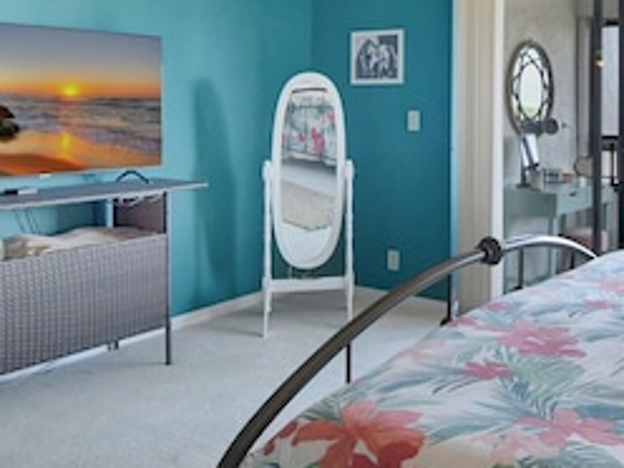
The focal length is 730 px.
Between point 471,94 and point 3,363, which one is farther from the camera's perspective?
point 471,94

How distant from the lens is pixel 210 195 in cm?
467

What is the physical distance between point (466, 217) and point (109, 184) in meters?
1.95

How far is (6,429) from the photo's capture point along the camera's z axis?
333cm

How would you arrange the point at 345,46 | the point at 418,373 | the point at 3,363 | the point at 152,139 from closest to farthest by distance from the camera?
the point at 418,373 → the point at 3,363 → the point at 152,139 → the point at 345,46

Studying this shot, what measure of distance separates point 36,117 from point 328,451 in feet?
9.56

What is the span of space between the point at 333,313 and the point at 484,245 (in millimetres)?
2699

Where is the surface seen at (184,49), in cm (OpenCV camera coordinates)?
(-70, -108, 441)

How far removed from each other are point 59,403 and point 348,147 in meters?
2.33

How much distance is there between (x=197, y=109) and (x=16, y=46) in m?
1.12

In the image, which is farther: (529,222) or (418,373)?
(529,222)

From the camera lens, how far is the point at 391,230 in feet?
16.0

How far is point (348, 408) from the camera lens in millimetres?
1342

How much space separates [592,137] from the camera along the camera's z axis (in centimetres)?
398

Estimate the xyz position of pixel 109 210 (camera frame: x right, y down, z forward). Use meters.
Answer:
(-0.97, -0.15, 4.10)

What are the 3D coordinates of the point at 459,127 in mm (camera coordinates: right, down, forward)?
(901, -652, 4375)

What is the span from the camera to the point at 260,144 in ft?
16.1

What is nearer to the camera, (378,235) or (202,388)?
(202,388)

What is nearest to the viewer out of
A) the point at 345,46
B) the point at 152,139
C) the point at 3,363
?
the point at 3,363

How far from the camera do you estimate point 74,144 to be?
12.8 ft

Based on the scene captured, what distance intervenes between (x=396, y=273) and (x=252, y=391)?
1.63 metres

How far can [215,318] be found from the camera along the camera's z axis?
471cm

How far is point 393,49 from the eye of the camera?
4.68 metres
